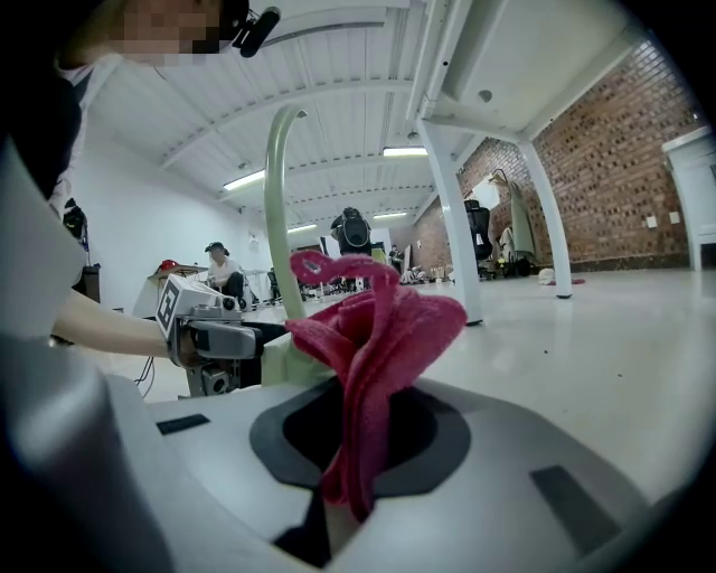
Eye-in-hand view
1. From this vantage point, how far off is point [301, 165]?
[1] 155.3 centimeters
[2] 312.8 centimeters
2
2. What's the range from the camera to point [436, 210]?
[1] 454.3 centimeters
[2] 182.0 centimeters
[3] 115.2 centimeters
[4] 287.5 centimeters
1
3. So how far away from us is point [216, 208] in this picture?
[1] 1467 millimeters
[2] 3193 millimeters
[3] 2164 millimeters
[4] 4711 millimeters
2
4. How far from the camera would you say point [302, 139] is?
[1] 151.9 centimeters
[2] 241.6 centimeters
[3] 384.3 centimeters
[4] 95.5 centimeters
2
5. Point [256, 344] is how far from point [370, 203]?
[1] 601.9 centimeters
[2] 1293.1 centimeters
1
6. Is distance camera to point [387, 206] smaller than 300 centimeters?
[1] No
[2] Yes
1
